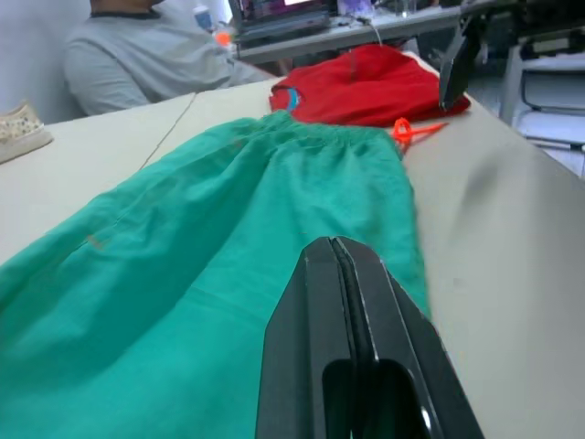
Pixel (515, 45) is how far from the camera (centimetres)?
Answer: 25.8 cm
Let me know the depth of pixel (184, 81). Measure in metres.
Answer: 0.887 m
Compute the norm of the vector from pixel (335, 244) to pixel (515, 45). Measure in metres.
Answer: 0.267 m
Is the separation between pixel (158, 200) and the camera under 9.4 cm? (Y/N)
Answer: N
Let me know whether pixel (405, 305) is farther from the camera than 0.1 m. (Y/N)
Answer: N
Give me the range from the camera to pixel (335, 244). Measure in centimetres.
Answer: 8.4 cm
